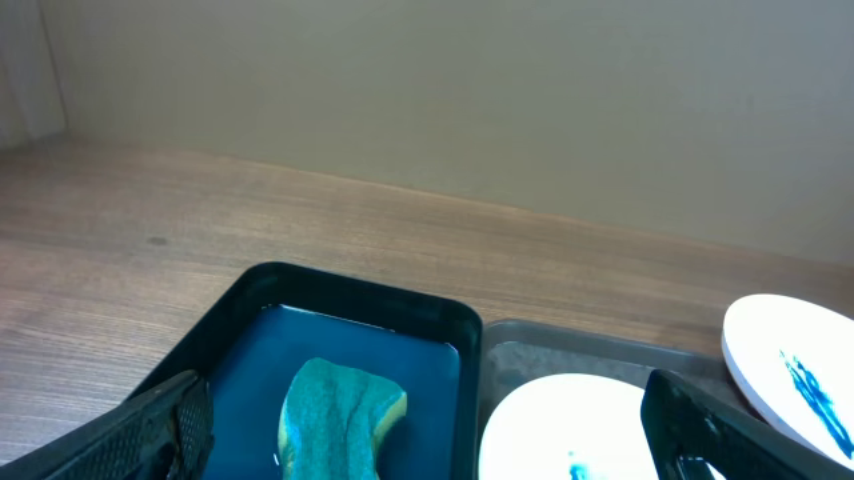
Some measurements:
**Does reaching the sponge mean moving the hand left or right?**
Left

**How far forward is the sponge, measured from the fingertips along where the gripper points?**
10.4 cm

